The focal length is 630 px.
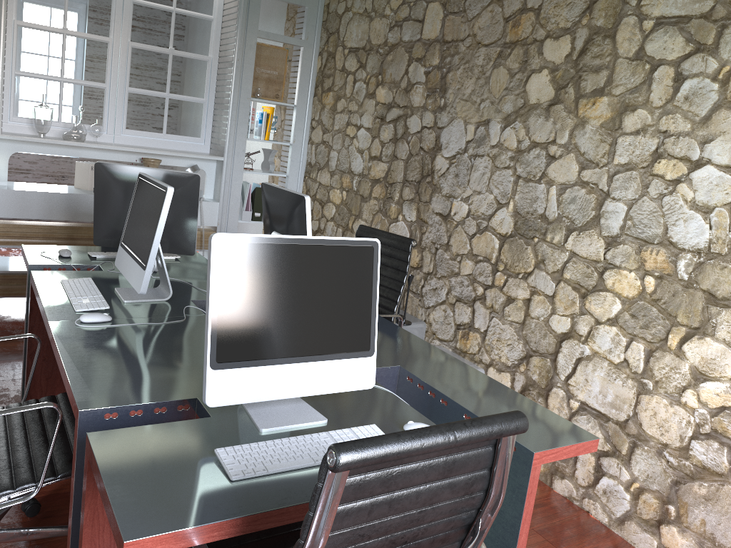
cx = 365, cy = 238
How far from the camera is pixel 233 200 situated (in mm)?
4925

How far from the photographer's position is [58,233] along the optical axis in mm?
4300

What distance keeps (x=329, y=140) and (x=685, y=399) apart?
3.18 m

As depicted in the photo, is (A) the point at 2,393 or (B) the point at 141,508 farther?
(A) the point at 2,393

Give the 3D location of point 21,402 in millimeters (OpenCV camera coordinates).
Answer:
(-1174, 561, 2158)

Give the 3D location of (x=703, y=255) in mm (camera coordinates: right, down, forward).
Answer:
(1279, 62, 2392)

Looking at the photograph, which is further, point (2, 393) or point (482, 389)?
point (2, 393)

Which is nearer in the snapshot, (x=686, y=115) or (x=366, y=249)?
(x=366, y=249)

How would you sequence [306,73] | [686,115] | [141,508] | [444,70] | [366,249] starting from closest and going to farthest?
[141,508], [366,249], [686,115], [444,70], [306,73]

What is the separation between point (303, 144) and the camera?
5134mm

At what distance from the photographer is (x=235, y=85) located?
474 cm

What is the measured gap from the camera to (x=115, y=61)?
15.1 feet

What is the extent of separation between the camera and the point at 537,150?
10.1ft

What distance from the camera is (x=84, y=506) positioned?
1.45 m

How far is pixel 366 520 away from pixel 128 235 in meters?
1.92

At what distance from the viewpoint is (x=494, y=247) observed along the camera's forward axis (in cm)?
333

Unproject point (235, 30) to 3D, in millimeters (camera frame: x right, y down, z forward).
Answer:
(-960, -1544, 4682)

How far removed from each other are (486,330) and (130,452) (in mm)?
2275

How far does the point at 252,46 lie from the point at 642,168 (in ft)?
10.3

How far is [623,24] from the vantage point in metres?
2.70

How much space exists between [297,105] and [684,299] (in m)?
3.41

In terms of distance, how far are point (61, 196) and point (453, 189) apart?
2652 mm

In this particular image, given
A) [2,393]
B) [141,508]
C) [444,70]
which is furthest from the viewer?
[444,70]
